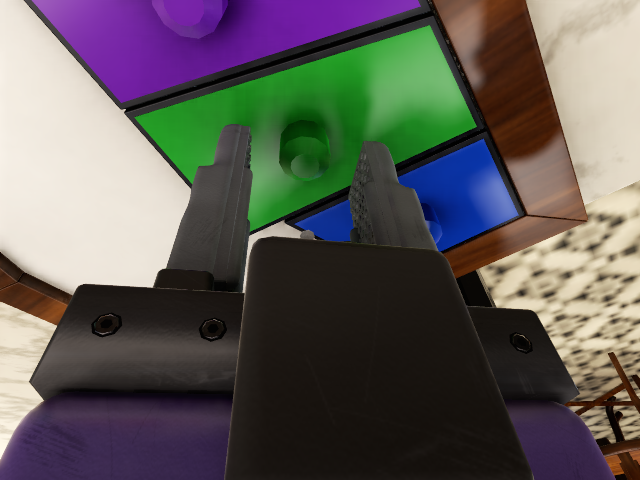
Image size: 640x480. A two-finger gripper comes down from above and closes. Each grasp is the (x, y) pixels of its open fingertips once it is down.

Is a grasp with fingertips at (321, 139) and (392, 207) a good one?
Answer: No

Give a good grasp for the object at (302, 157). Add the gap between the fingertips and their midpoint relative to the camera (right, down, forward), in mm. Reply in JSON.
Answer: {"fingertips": [[253, 146], [353, 143]], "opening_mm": 44, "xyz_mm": [-7, -42, 165]}

